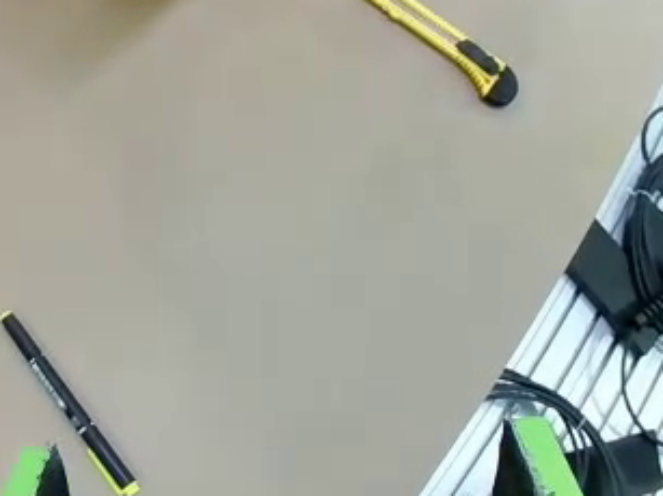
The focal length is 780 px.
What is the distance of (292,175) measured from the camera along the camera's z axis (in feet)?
1.727

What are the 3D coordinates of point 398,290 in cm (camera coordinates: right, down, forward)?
(4.5, 2.8, 52.1)

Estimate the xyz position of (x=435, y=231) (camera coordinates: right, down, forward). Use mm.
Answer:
(72, -11, 540)

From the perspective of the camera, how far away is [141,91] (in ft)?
1.698

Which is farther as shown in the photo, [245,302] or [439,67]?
[439,67]

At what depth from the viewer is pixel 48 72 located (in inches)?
19.86

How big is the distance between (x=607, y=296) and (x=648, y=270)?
55mm

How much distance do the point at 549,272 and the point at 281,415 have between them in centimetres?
22.0

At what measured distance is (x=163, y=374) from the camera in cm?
46.5

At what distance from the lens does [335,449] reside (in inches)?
18.83

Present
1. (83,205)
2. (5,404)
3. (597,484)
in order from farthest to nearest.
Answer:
(597,484)
(83,205)
(5,404)

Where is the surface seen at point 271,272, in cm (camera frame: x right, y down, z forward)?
(-3.9, 1.6, 50.2)

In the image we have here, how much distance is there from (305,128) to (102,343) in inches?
8.00

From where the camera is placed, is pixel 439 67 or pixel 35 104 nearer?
pixel 35 104

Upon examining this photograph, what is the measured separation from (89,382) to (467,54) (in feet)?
1.191

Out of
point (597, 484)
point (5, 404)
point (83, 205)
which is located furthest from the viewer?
point (597, 484)

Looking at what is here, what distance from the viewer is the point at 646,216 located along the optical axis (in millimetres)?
753

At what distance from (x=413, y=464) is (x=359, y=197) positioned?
18.2 cm

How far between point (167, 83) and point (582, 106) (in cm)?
32.9

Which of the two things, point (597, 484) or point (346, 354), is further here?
point (597, 484)

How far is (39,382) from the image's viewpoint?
444 millimetres

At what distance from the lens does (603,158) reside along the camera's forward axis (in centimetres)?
59.8

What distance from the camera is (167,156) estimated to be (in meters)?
0.508
